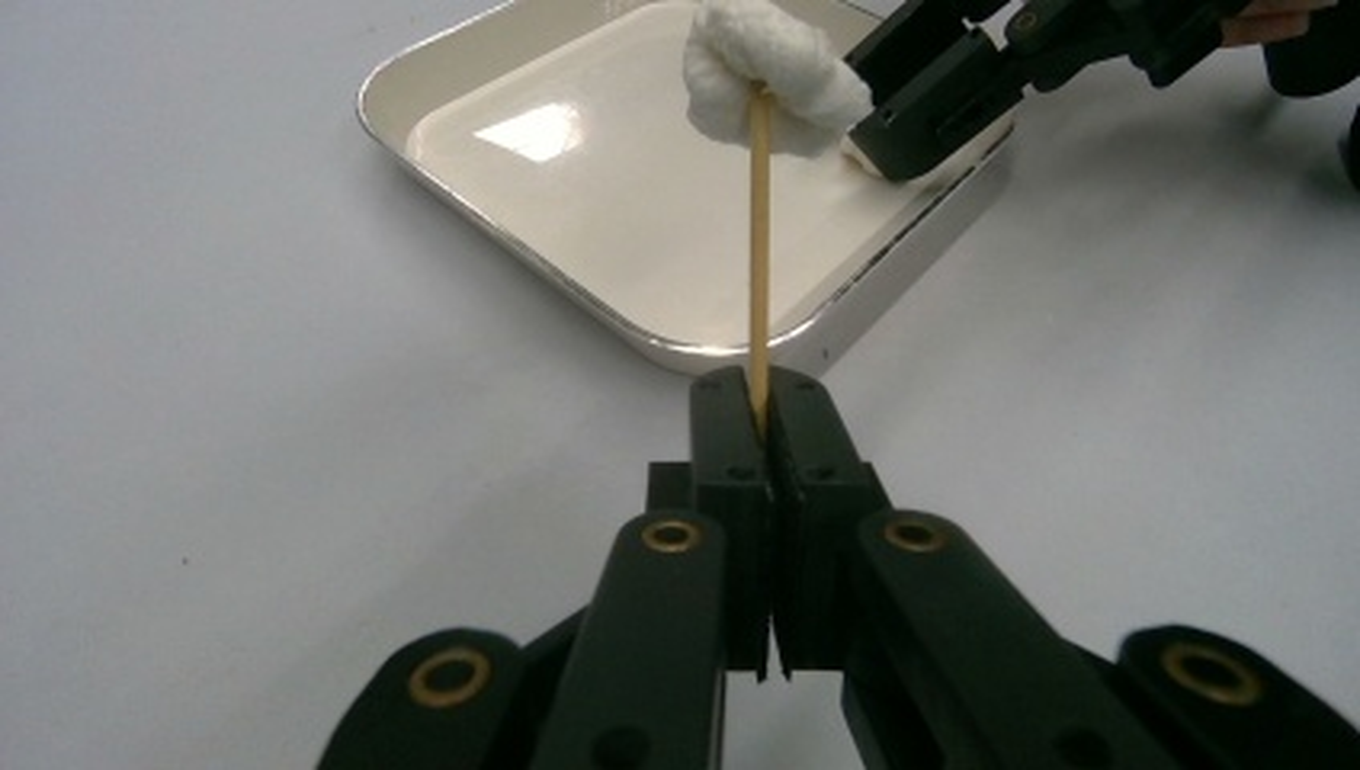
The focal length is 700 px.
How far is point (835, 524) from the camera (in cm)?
7.4
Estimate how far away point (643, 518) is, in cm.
7.3
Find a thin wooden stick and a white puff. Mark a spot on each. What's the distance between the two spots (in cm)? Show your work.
Thin wooden stick: at (758, 376), depth ≈ 9.8 cm
White puff: at (752, 43), depth ≈ 9.2 cm
Offset across the image ≈ 4.5 cm
Depth offset = 9.8 − 9.2 = 0.6 cm
Straight-line distance = √(offset across the image² + depth offset²) = √(4.5² + 0.6²) = 4.5 cm
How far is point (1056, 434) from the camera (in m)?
0.157
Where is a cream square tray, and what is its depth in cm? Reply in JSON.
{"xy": [527, 107], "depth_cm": 21.8}
